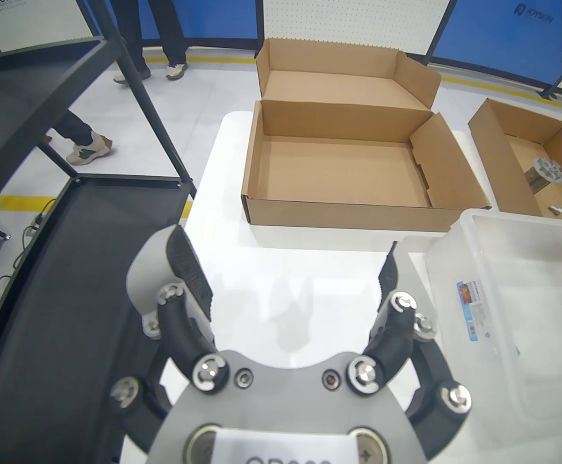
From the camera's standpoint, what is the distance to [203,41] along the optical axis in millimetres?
1526

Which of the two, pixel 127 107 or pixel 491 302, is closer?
pixel 491 302

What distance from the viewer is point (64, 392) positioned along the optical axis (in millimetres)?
358

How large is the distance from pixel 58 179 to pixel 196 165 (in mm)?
759

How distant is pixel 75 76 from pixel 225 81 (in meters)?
1.570

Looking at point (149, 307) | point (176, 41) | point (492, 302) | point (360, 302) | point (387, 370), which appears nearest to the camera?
point (387, 370)

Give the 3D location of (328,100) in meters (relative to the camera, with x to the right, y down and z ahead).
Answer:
(0.085, -0.226, 0.347)

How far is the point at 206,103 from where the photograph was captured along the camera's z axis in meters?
1.382

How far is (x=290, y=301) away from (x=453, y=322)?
180 mm

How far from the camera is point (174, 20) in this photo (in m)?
1.260

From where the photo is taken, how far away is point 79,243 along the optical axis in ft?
1.686

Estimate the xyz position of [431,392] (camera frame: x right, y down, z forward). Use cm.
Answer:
(5.1, 5.3, 6.5)

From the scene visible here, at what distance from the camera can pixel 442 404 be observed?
59 millimetres

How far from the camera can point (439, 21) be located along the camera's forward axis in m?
1.449

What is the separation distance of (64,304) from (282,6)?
2075mm

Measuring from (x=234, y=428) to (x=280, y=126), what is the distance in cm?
40.6

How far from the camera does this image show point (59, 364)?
38.2cm

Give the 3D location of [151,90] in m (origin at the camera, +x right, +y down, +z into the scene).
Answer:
(-0.912, -1.035, 1.448)

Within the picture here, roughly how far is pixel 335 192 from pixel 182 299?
30.6 cm

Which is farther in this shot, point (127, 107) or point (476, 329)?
point (127, 107)

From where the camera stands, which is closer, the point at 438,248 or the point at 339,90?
the point at 438,248

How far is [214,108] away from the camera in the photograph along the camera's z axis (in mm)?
1354

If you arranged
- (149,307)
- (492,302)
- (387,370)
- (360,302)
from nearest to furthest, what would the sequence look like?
1. (387,370)
2. (149,307)
3. (492,302)
4. (360,302)
